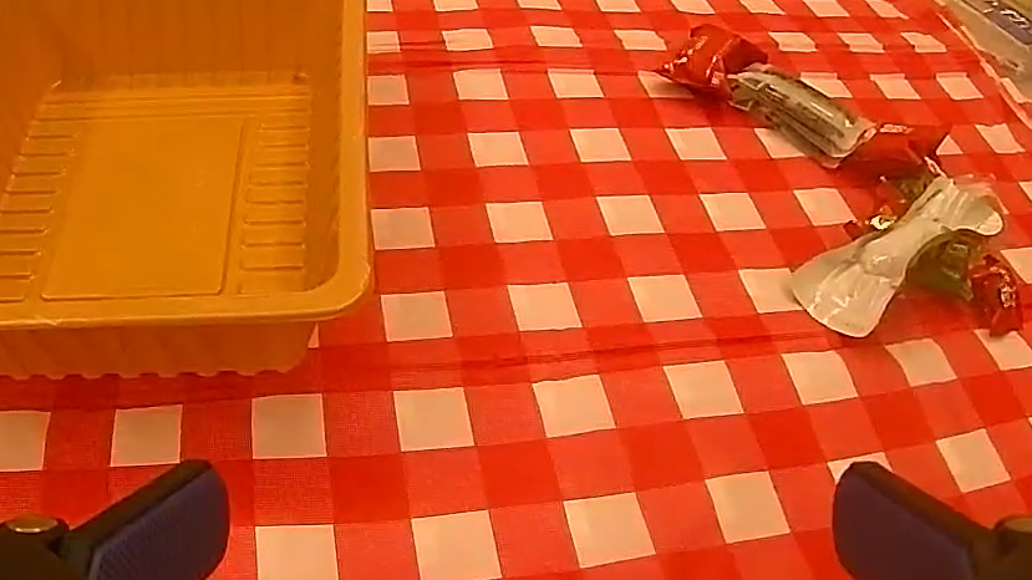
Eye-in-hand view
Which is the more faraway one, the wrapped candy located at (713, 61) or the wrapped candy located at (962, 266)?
wrapped candy located at (713, 61)
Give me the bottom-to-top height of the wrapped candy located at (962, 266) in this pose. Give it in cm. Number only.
2.4
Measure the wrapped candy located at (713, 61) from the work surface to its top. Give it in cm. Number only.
2.8
